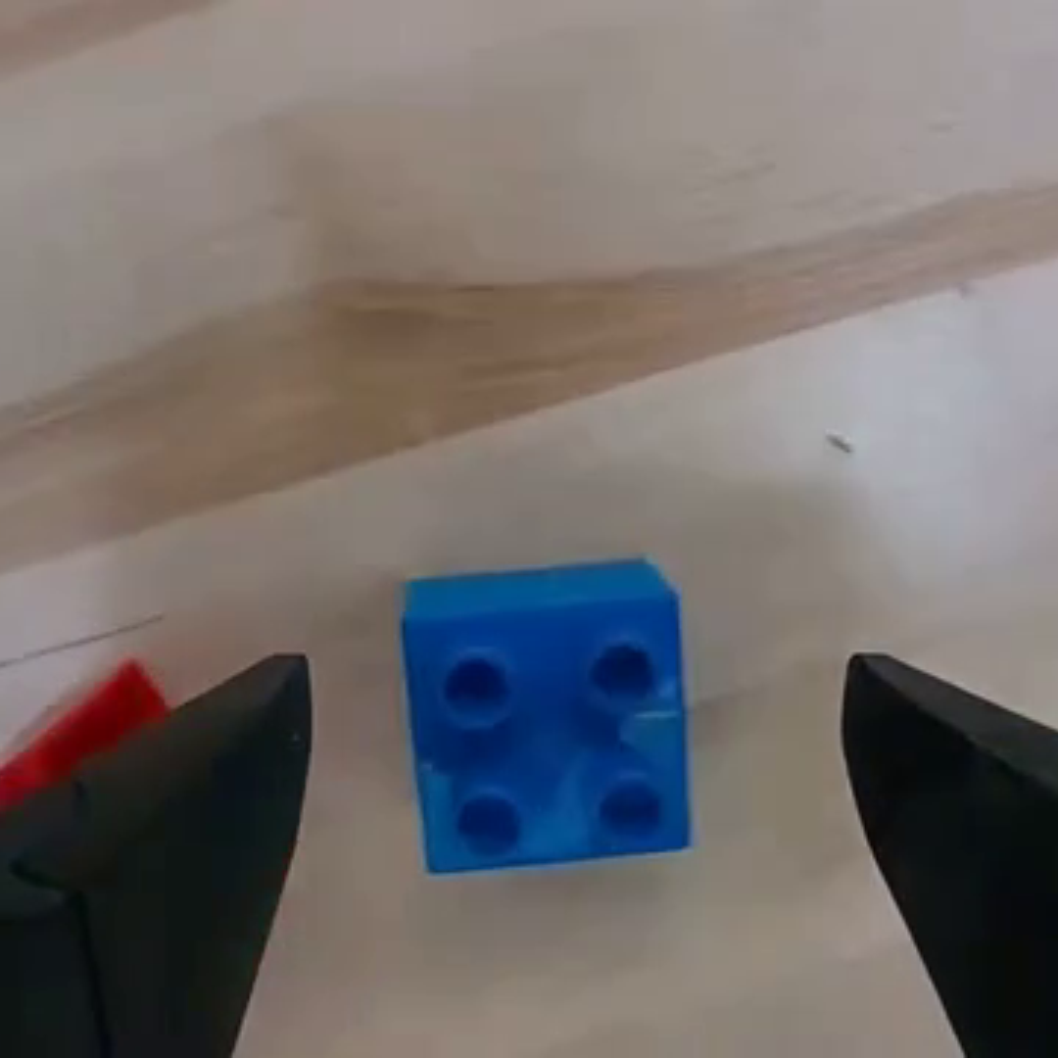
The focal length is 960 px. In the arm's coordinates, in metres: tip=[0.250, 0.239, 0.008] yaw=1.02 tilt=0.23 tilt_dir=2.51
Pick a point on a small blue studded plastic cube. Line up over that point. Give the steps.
Small blue studded plastic cube: at (545, 715)
Where the gripper would land: (588, 703)
Error right in the image ≈ -0.005 m
Error up in the image ≈ -0.001 m
Image right, in the arm's axes = (cos(yaw), sin(yaw)) = (cos(1.02), sin(1.02)) = (0.523, 0.852)
Image up, in the arm's axes = (-sin(yaw), cos(yaw)) = (-0.852, 0.523)
Move = error right · image right + error up · image up = -0.005 · (0.523, 0.852) + (-0.001) · (-0.852, 0.523) = (-0.002, -0.005) m
New position = tip + move = (0.250, 0.239) + (-0.002, -0.005) = (0.248, 0.234) m
Length of the move = √((-0.002)² + (-0.005)²) = 0.005 m
Lined up before moving (within 0.02 m)? 0.005 < 0.02, so yes
